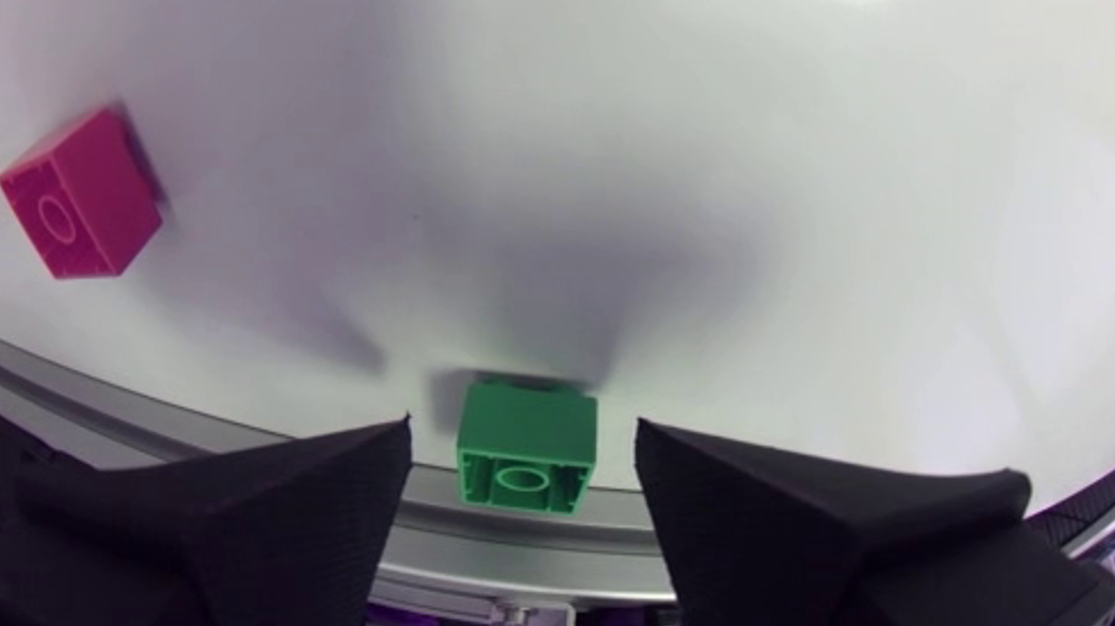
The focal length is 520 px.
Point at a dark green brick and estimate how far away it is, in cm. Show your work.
Pixel: (522, 444)
Edges: (455, 436), (596, 452)
Size in pixels = sqrt((596 - 455)^2 + (452 - 436)^2) = 142 px
True size: about 3.3 cm
Depth = focal length * true size / size in pixels = 520 * 3.3 / 142 = 12.1 cm
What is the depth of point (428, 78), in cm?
7.8
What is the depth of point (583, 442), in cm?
11.8
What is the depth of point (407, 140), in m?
0.087
